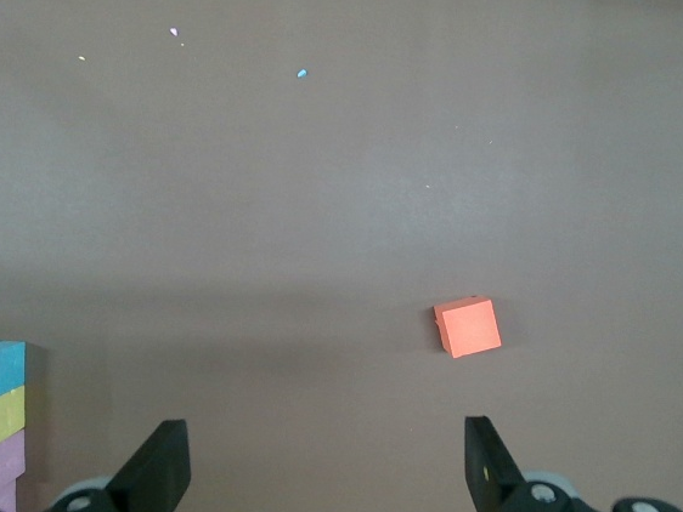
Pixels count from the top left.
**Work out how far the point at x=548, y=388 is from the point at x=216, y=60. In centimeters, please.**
62cm

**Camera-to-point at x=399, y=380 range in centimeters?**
63cm

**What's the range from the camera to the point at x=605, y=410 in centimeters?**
62cm

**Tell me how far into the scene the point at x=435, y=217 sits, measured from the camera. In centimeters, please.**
61cm

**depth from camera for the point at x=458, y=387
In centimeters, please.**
62cm

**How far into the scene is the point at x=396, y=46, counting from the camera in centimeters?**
60cm

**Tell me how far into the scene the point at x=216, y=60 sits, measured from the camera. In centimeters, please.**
61cm

